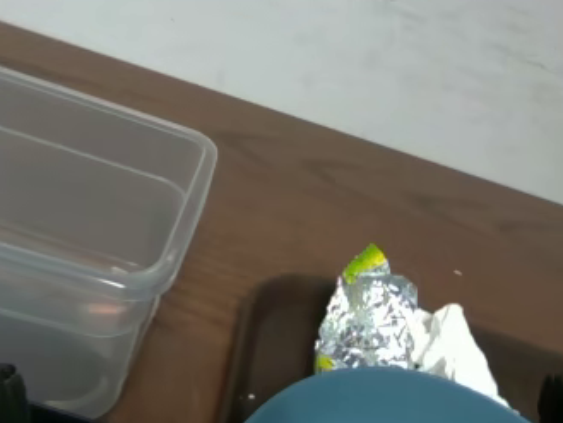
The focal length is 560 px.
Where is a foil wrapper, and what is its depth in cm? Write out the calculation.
Pixel: (367, 329)
Opposite edges: (327, 308), (416, 308)
Apparent span = 416 − 327 = 89 px
Actual span ≈ 5.4 cm
Depth = focal length × actual span ÷ apparent span = 560 × 5.4 ÷ 89 = 34.0 cm
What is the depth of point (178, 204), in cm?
30.8
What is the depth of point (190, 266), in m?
0.36
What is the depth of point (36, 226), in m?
0.34
